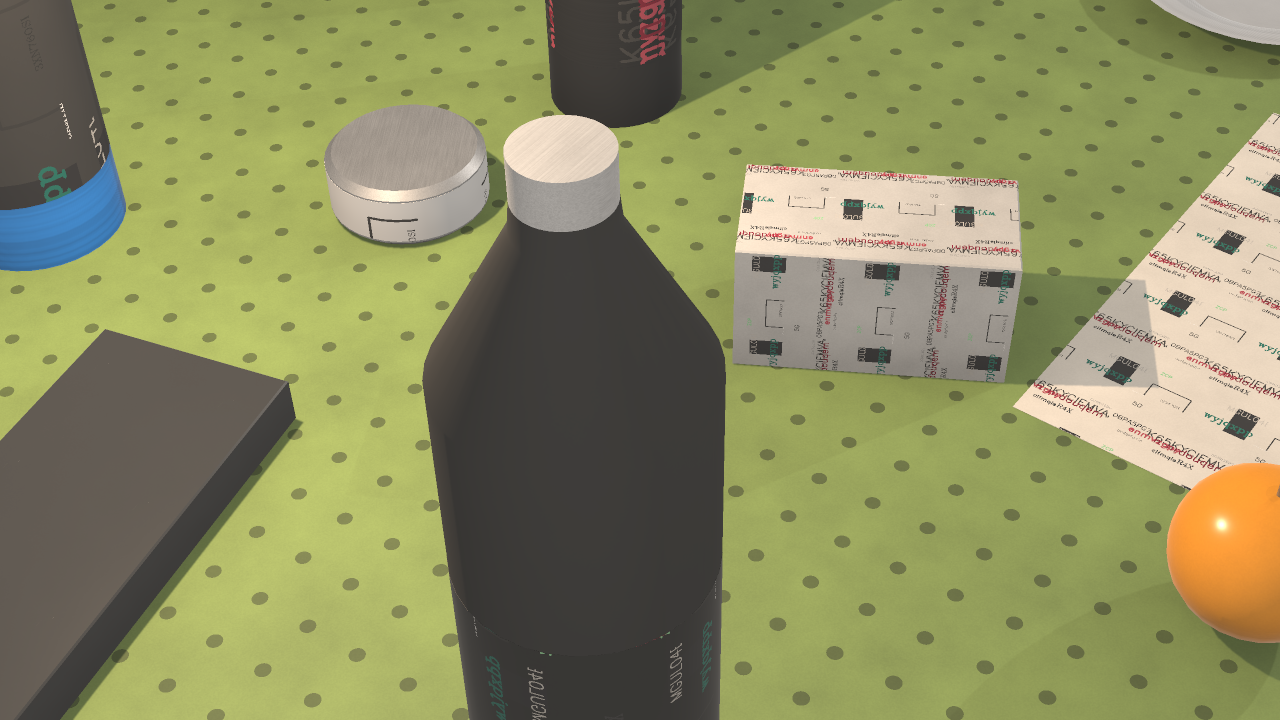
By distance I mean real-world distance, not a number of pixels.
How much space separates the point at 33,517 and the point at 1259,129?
0.676 meters

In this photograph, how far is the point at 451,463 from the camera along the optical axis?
50.2cm

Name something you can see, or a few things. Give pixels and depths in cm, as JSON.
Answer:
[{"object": "bottle", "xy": [579, 455], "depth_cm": 48.0}, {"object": "can", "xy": [407, 174], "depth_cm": 91.4}]

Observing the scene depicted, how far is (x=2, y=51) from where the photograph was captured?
834 millimetres

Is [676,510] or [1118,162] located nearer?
[676,510]

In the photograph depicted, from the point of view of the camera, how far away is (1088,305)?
0.882 meters

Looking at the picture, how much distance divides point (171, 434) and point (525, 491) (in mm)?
352

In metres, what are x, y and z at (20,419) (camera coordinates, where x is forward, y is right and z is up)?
(0.800, -0.280, -0.027)

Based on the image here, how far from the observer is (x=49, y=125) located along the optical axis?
87.1 cm

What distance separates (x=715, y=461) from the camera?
20.33 inches

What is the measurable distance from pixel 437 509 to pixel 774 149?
314mm

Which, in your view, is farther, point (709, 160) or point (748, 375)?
point (709, 160)

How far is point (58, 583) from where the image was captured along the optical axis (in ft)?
2.392

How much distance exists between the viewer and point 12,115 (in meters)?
0.856

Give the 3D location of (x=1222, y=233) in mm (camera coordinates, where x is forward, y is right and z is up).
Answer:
(921, 303, 66)

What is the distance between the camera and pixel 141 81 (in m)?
1.044

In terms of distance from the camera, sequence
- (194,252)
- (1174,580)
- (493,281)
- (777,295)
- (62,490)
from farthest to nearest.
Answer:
(194,252), (777,295), (62,490), (1174,580), (493,281)

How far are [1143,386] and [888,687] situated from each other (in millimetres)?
221
